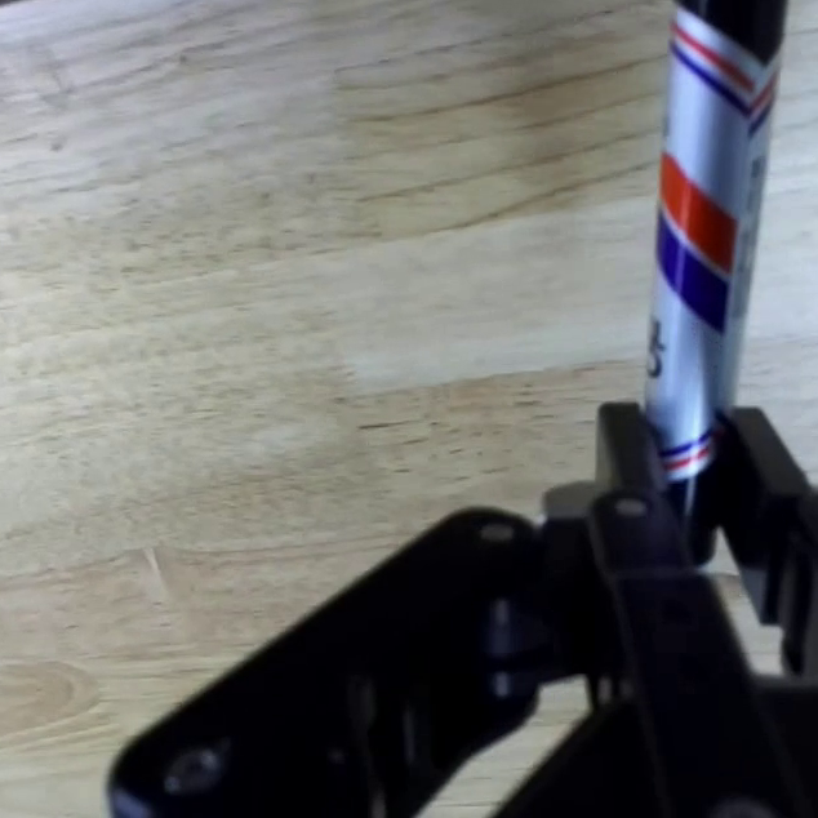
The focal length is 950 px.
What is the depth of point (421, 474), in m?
0.326
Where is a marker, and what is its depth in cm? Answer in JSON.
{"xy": [693, 368], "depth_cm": 15.1}
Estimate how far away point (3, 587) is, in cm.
37.6
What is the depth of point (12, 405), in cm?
33.2
